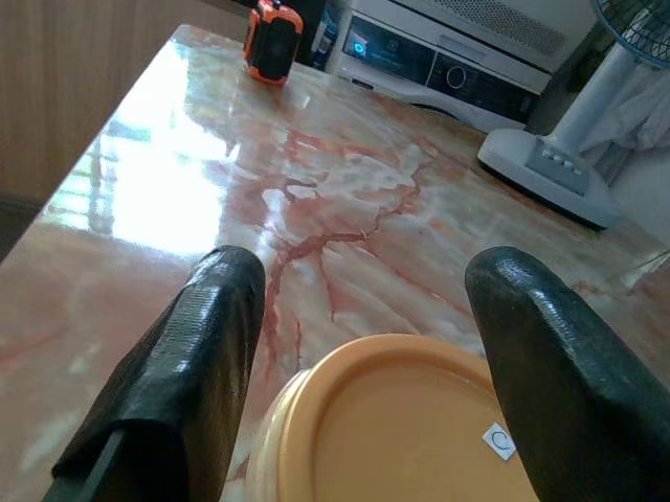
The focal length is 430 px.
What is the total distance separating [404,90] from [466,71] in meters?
0.15

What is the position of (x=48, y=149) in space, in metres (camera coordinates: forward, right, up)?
(0.981, -0.675, 0.233)

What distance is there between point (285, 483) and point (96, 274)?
155 millimetres

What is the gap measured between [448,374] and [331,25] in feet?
2.66

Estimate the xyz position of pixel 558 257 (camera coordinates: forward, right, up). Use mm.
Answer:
(464, 241, -10)

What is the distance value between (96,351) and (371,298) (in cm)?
16.2

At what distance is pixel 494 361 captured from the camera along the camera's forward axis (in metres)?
0.09

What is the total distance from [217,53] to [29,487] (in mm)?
537

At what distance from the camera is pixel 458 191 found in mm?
504

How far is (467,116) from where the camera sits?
0.87m

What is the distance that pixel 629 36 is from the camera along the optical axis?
53.2 centimetres

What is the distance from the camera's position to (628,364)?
0.06 m

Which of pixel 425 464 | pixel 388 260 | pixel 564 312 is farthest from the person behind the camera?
pixel 388 260

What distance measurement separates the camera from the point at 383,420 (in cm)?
15.5

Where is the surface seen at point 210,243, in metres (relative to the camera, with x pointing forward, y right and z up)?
(0.267, -0.080, 0.004)

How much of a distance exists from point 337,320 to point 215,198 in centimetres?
13.0

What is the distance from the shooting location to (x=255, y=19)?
508mm

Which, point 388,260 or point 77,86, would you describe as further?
point 77,86

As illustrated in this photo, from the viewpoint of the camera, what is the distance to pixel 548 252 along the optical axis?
18.19 inches

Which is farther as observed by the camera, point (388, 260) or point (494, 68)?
point (494, 68)

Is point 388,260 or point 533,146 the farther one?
point 533,146

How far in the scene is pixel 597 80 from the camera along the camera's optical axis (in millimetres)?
607

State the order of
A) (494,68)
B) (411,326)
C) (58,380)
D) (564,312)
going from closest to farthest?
1. (564,312)
2. (58,380)
3. (411,326)
4. (494,68)
